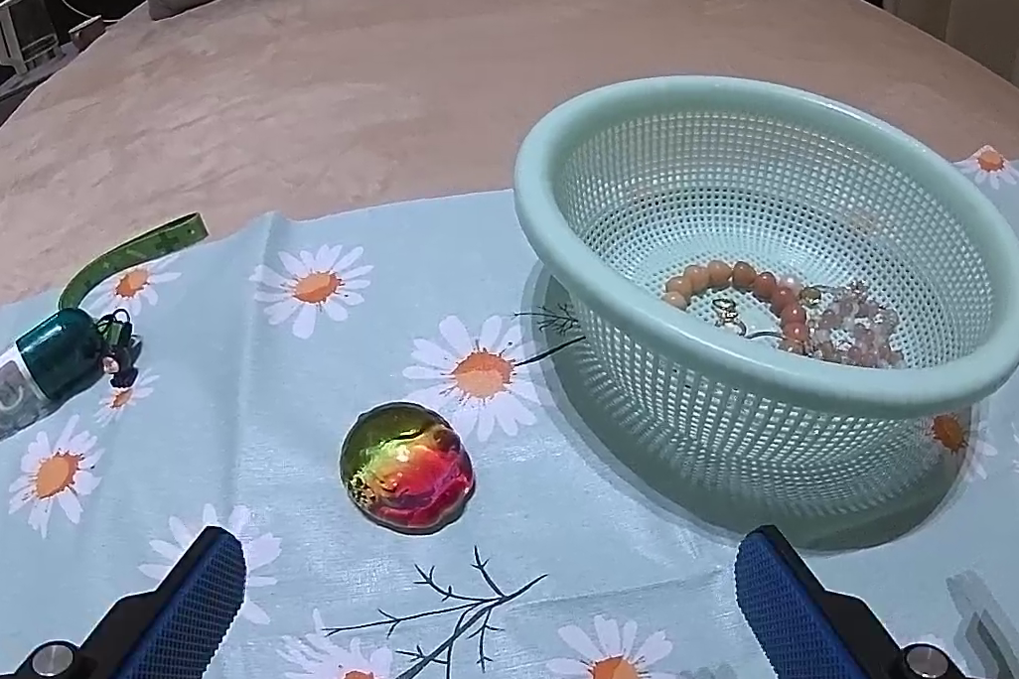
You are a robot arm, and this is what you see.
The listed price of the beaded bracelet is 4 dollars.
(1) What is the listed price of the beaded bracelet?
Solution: 4 dollars
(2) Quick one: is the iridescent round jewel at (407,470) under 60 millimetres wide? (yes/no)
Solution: yes
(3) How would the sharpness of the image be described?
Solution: Somewhat soft and grainy
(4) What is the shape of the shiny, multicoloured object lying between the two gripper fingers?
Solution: It is roughly round and domed.
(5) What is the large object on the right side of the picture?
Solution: A pale green mesh plastic basket
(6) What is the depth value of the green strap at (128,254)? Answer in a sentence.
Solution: The picture puts the green strap at (128,254) at a depth of 316 millimetres.
